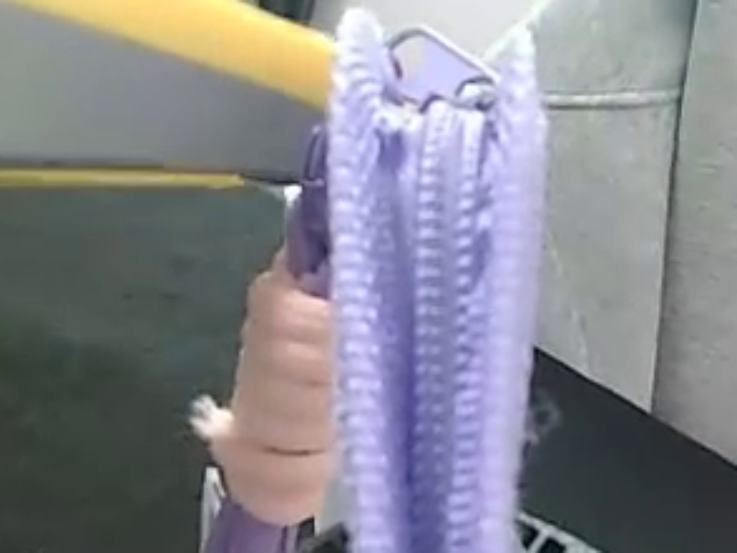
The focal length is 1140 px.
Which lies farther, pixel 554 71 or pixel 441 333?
pixel 554 71

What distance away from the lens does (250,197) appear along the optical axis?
2.087ft

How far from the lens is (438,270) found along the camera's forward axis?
0.102 m

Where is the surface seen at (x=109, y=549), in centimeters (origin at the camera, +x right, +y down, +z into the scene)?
(-8.7, 9.2, 39.4)

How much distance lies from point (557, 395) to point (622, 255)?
0.077 metres

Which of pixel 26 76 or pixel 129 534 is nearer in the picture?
pixel 26 76

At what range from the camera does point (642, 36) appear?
1.705 feet

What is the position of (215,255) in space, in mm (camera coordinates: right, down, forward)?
(-75, -10, 574)

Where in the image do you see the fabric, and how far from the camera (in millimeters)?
(438, 290), 102 millimeters

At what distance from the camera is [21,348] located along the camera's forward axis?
0.478 metres

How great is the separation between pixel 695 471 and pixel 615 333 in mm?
87

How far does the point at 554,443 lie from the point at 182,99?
39.7cm

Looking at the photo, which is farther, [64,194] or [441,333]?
[64,194]

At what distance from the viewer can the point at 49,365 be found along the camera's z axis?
1.551ft

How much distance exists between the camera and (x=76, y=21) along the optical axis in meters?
0.121

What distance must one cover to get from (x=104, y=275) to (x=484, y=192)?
453 mm

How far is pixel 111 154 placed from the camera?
0.127 metres

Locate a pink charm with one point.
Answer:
[277, 405]

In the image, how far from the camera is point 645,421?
1.755 ft
